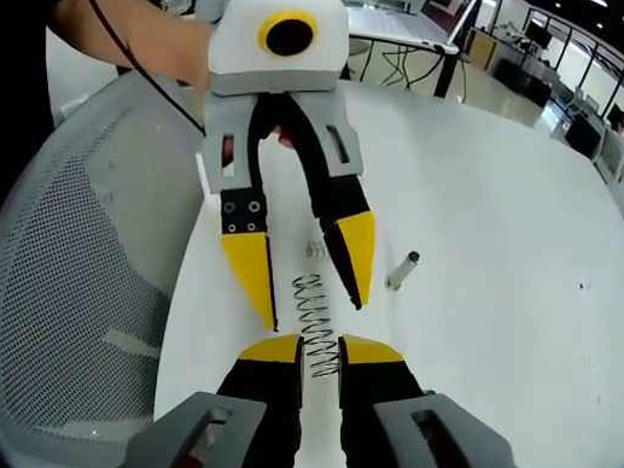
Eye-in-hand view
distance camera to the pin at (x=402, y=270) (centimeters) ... 21.1
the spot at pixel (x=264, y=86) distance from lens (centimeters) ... 12.3
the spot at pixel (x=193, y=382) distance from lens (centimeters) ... 17.9
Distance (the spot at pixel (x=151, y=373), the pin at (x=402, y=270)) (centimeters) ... 27.2
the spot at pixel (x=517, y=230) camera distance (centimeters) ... 29.2
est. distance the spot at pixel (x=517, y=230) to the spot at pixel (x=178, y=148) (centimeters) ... 48.3
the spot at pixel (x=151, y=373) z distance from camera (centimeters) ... 20.0
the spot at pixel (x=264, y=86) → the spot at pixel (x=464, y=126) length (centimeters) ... 49.1
